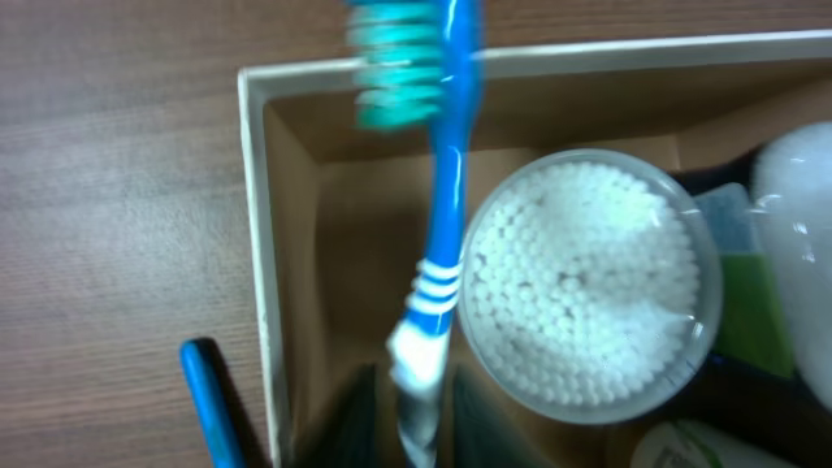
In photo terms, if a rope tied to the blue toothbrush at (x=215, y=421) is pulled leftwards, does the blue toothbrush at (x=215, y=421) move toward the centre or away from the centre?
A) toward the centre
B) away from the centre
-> B) away from the centre
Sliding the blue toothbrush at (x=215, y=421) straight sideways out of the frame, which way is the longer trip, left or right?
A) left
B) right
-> B) right
